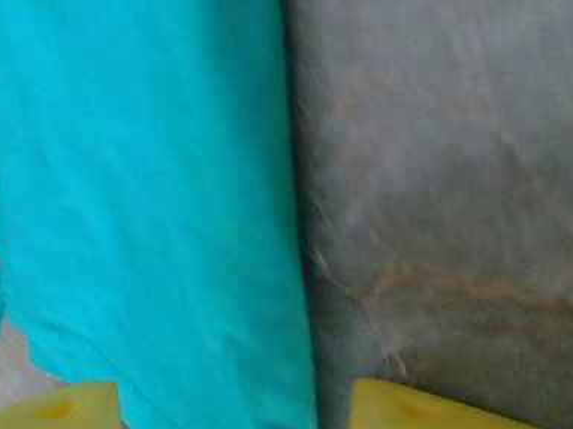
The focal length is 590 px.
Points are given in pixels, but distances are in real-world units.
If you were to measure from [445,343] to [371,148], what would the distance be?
2.8 centimetres

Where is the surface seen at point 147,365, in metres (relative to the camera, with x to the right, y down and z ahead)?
(-0.031, 0.034, 0.130)

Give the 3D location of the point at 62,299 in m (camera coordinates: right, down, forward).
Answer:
(-0.061, 0.023, 0.154)

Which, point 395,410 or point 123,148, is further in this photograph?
point 123,148

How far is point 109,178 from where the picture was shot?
0.12 m

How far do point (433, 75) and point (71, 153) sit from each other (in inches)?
3.40

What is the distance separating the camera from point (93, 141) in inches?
4.59

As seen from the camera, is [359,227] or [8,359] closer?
[359,227]

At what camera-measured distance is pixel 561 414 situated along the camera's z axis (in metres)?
0.07

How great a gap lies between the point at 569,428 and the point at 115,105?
86 mm

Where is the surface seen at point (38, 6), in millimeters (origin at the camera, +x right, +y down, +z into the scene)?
(-52, -44, 116)

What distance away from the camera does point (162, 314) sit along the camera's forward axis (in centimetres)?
11.8

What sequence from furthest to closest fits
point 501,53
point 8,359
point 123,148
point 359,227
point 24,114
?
point 8,359, point 24,114, point 123,148, point 359,227, point 501,53

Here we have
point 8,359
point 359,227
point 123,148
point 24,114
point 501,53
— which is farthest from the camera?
point 8,359

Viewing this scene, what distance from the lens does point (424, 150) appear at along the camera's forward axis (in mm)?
73

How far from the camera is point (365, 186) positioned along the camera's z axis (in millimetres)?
81

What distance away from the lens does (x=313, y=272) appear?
0.310 feet

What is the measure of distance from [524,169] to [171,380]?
0.285 feet

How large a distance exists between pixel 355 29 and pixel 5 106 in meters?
0.11

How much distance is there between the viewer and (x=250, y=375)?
104 mm

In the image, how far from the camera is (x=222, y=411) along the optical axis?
0.370 feet

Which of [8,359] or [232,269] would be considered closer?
[232,269]
